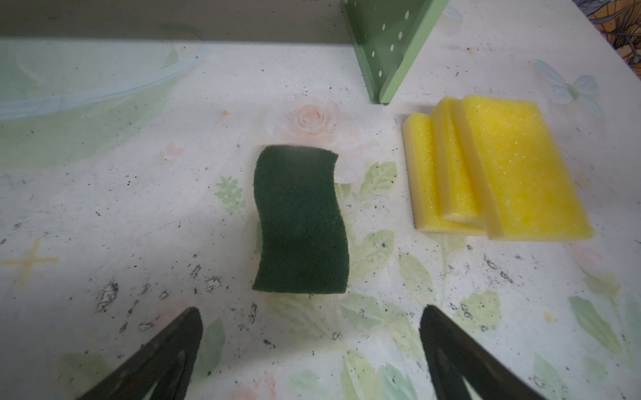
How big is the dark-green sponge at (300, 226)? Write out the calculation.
True size ≈ 11.0 cm
Opposite edges: (300, 292), (302, 146)
Size in pixels = √((302 - 300)² + (292 - 146)²) = 146 px
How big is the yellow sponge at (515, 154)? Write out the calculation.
True size ≈ 11.5 cm
Opposite edges: (499, 99), (542, 240)
Size in pixels = √((542 - 499)² + (240 - 99)²) = 147 px
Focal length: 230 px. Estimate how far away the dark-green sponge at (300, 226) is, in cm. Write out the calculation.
Distance from the camera = focal length × true size / size in pixels = 230 × 11.0 / 146 = 17.3 cm
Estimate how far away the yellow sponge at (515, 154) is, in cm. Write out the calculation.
Distance from the camera = focal length × true size / size in pixels = 230 × 11.5 / 147 = 18.0 cm
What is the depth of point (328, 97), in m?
0.26
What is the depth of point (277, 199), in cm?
17.7
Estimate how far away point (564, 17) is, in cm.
41.1
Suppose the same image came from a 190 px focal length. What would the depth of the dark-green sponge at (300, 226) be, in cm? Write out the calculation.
Distance from the camera = focal length × true size / size in pixels = 190 × 11.0 / 146 = 14.3 cm
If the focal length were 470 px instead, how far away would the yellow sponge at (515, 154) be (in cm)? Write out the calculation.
Distance from the camera = focal length × true size / size in pixels = 470 × 11.5 / 147 = 36.8 cm
